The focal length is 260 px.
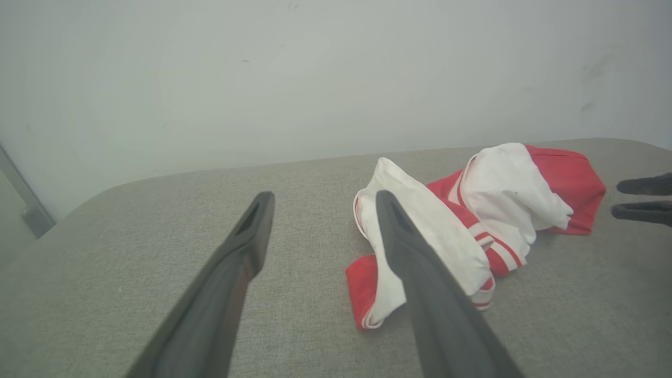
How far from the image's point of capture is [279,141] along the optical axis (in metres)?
0.60

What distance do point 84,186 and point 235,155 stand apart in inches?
15.14

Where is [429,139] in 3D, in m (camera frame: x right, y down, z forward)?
(0.237, -0.102, 0.638)

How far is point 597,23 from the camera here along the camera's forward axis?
1.775 ft

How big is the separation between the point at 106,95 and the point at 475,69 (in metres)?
0.79

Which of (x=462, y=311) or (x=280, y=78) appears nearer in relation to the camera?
(x=462, y=311)

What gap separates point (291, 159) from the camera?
62.4 centimetres

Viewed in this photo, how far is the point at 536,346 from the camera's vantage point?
0.18 m

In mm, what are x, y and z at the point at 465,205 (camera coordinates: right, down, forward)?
(121, 23, 236)

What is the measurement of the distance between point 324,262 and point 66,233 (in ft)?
1.14

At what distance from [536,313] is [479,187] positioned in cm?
11.0

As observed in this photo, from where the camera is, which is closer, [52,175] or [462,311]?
[462,311]

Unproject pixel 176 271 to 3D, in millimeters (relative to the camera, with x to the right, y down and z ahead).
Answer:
(-153, 89, 246)

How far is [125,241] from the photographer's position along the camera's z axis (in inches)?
11.53

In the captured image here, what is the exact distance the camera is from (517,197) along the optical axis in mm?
223

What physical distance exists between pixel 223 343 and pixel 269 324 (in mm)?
155

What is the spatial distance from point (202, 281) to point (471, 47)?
0.66 metres

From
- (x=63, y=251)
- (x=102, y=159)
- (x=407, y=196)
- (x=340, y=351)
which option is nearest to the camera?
(x=340, y=351)

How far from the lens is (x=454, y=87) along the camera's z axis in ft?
1.91

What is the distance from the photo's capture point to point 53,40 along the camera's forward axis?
1.494ft

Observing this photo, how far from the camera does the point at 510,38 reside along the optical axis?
0.54 meters

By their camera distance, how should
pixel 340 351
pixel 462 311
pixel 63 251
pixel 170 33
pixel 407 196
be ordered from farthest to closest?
1. pixel 170 33
2. pixel 63 251
3. pixel 407 196
4. pixel 340 351
5. pixel 462 311

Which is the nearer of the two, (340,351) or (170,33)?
(340,351)
